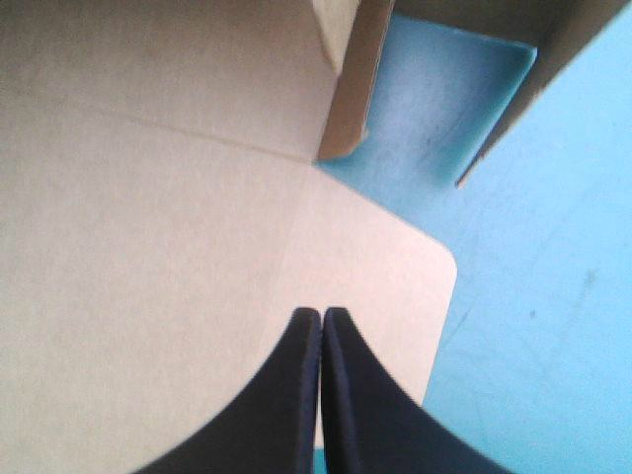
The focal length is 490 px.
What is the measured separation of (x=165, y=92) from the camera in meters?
0.30

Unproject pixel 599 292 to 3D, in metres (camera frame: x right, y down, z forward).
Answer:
(0.159, 0.044, 0.275)

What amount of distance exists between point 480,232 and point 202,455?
24.5 centimetres

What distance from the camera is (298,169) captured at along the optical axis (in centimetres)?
29.0

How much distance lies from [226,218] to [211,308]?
55 mm

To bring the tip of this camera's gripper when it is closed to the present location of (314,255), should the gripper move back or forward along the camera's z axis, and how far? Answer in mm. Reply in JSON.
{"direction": "forward", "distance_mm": 166}

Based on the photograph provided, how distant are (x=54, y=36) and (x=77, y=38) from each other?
0.049 feet

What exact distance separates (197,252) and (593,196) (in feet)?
0.76

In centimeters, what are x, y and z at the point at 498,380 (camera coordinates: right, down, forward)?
(10.4, 9.5, 27.9)

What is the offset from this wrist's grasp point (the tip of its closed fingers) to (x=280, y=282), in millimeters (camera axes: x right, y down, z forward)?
(-22, 9, 168)

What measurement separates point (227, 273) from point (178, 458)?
9.26 inches

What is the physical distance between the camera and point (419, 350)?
0.28 metres

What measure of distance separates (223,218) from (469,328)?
157 mm

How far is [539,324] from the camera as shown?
10.93 inches

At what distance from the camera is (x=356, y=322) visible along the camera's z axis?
0.29 m

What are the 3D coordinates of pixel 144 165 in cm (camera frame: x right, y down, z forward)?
(-10.4, -3.0, 29.9)

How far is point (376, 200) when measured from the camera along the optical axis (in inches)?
11.26

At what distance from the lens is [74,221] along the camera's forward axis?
302mm

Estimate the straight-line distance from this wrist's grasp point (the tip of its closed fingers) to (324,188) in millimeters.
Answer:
173

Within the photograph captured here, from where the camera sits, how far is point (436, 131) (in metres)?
0.28

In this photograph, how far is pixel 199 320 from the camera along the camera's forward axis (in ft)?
0.97

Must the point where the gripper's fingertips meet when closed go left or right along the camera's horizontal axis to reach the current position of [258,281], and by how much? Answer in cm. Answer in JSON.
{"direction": "left", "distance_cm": 3.5}
